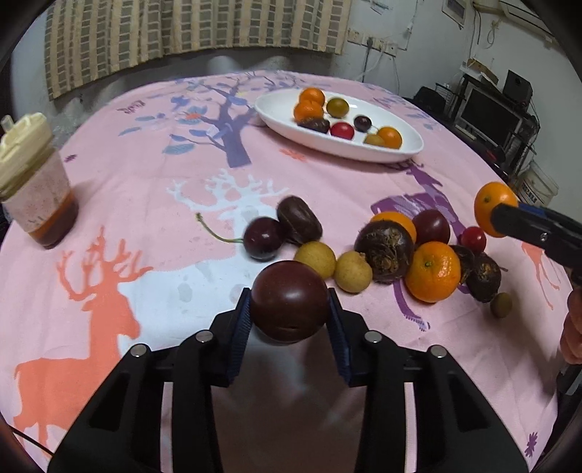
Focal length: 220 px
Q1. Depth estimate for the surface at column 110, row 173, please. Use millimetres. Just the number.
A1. 190

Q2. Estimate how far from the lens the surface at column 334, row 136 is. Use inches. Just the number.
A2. 9.9

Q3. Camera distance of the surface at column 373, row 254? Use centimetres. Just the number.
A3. 13.4

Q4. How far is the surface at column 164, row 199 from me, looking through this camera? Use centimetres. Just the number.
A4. 17.3

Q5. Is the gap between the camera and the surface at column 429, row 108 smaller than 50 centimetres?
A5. Nope

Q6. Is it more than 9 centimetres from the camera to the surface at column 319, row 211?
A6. Yep

